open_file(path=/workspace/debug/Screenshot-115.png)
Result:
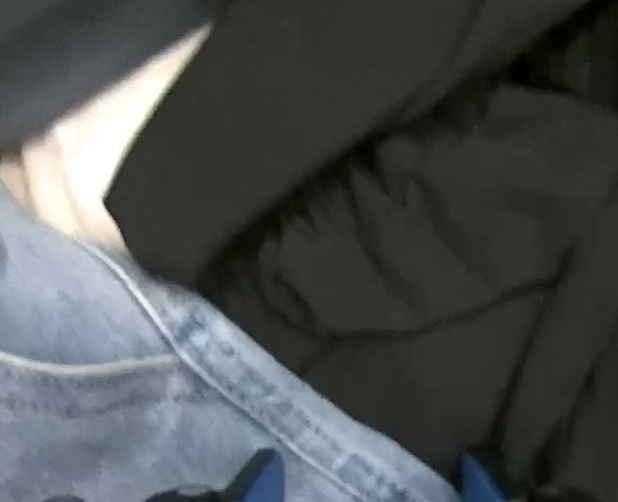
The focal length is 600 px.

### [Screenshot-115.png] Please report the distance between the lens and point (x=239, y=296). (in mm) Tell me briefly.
Depth: 147 mm.

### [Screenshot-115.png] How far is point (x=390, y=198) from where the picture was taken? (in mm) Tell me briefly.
It's about 135 mm away.

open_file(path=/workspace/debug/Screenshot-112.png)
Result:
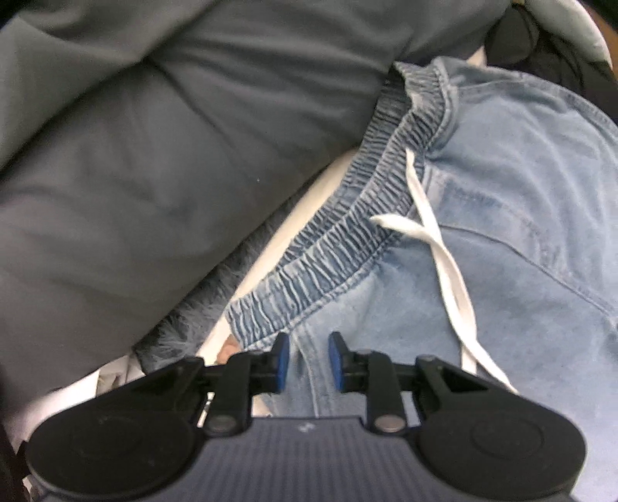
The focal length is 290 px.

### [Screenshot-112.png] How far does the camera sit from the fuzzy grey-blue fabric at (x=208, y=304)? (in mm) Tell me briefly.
Estimated at 285 mm.

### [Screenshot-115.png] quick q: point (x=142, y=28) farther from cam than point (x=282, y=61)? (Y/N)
Y

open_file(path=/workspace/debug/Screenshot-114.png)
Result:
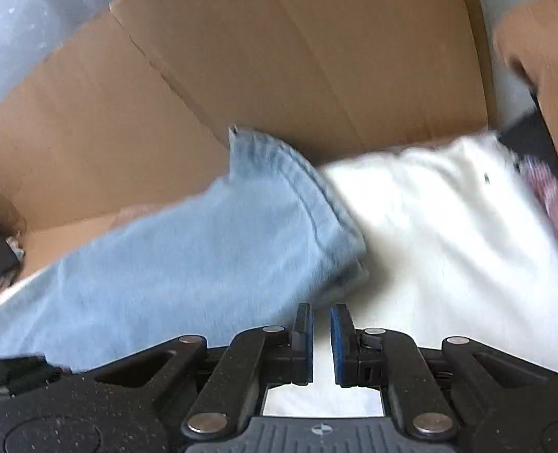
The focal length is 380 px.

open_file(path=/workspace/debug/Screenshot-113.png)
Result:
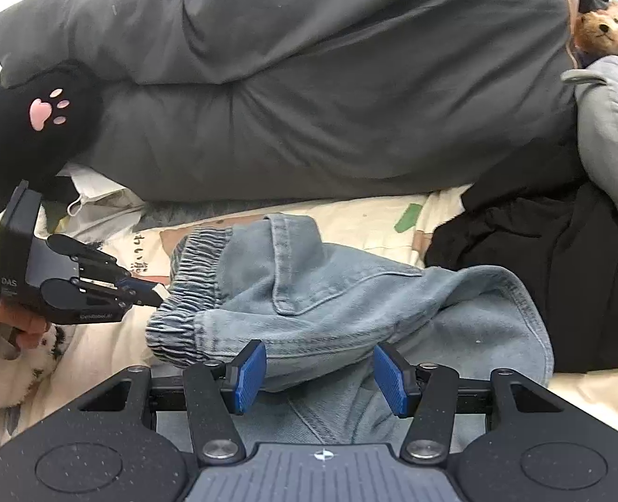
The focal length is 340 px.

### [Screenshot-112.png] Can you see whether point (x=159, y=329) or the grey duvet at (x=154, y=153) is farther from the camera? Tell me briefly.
Looks like point (x=159, y=329).

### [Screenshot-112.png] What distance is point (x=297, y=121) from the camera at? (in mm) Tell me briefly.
I'd estimate 209 mm.

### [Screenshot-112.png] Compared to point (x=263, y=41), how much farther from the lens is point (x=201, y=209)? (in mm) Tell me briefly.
My estimate is 57 mm.

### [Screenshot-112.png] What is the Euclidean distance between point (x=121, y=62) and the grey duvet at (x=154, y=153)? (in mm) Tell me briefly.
About 68 mm.

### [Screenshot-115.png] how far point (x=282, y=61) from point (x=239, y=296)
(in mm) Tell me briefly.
Roughly 58 mm in a straight line.

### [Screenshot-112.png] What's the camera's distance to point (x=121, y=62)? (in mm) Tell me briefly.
Estimated at 103 mm.

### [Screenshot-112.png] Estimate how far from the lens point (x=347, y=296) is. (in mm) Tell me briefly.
Somewhere near 230 mm.

